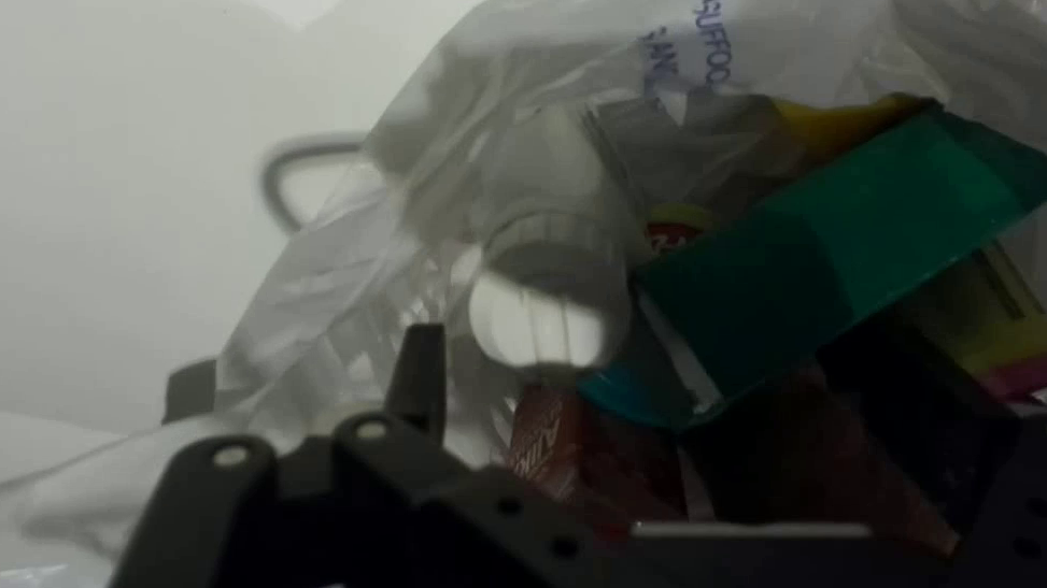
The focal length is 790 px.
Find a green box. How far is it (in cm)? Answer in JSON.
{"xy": [852, 251], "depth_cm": 18.0}
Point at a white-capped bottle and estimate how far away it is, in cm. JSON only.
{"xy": [551, 315], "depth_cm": 15.5}
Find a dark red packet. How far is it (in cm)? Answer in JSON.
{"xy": [592, 460], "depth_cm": 22.5}
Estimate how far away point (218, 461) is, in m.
0.104
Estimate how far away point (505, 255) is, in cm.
15.5
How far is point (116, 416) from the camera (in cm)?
32.3
